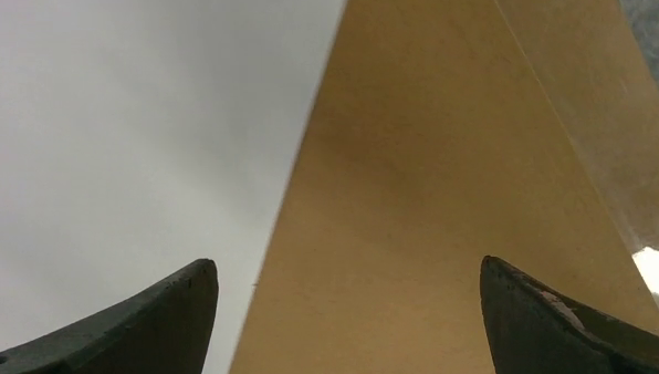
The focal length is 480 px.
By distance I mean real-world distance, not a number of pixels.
how far away is the spot at pixel [290, 251] from the spot at pixel [374, 353] 6.6 cm
Can you measure the spot at pixel [64, 151] to the spot at pixel [137, 257]? 5.7 cm
Let me know the depth of the spot at pixel [64, 151]. 20.9 cm
The spot at pixel [290, 251]: less than 40 cm from camera? Answer yes or no. yes
Answer this for the image: the spot at pixel [374, 353] closer to the camera than the spot at pixel [134, 102]? Answer yes or no. no
what depth is the spot at pixel [137, 257] at 22.8 cm
